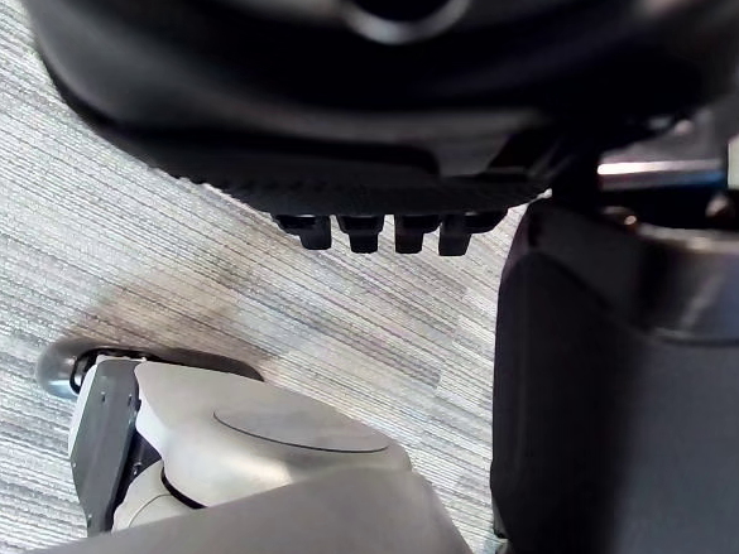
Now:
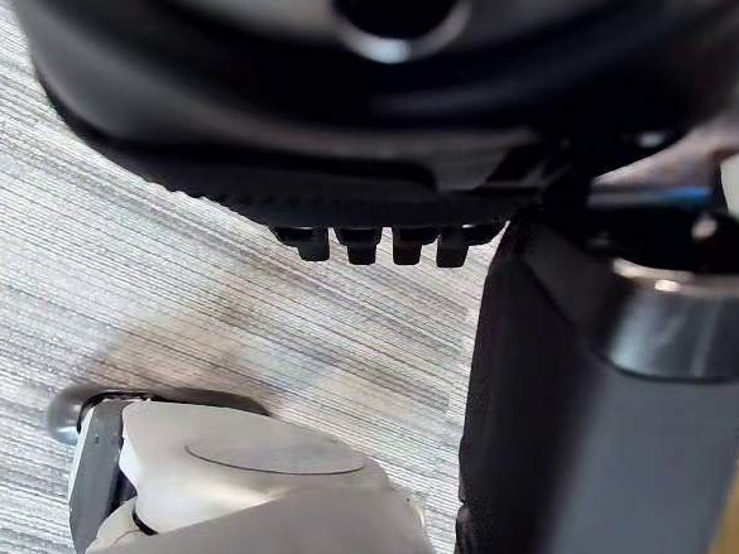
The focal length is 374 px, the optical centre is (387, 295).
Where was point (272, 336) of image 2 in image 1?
[269, 302]
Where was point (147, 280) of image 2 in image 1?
[142, 234]
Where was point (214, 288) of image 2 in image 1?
[211, 248]
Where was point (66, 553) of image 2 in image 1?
[56, 504]
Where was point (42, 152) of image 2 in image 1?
[31, 85]
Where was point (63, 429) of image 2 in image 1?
[55, 382]
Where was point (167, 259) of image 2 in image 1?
[163, 213]
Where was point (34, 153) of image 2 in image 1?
[23, 86]
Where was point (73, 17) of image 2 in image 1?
on the gripper
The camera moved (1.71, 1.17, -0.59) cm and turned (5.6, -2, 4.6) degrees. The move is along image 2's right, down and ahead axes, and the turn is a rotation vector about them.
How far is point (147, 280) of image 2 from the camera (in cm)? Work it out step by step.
Same point in image 1: (142, 234)
Lens distortion: small
With the camera's turn undone = (142, 234) rotated by (-5.6, 2, -4.6) degrees = (160, 291)
Shift in x = 160 − 147 = 13 px
Pixels from centre = 160 − 387 = -227 px
Depth = (focal length × move right − pixels from centre × move ahead) ÷ shift = (374 × 1.71 − (-227) × (-0.59)) ÷ 13 = (639.54 − 133.93) ÷ 13 = 505.61 ÷ 13 = 38.9 cm
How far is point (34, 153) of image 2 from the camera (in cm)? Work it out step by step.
Same point in image 1: (23, 86)
Lens distortion: too large to triangulate
Estimated depth ≈ 37.1 cm
